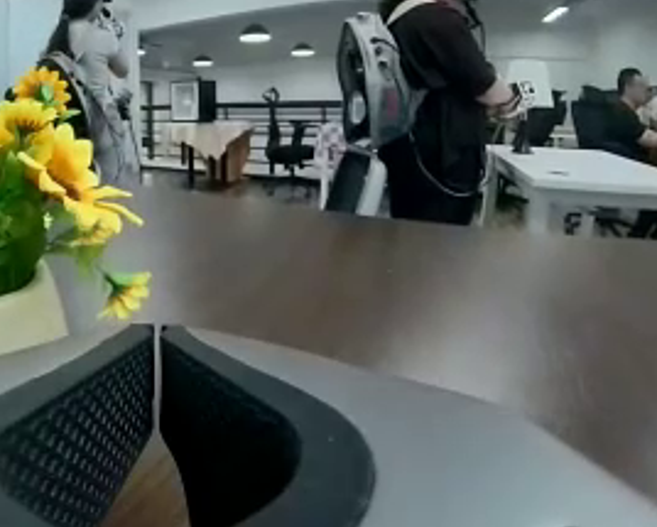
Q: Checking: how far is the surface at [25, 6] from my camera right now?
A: Estimated at 2.25 m.
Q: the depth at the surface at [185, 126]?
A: Estimated at 3.66 m.
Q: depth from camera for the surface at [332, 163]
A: It's roughly 3.50 m from the lens.
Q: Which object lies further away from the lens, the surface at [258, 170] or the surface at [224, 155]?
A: The farther one is the surface at [258, 170].
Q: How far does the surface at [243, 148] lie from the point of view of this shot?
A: That's 4.23 m.
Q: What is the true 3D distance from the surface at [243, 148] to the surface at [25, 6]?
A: Around 3.05 m.
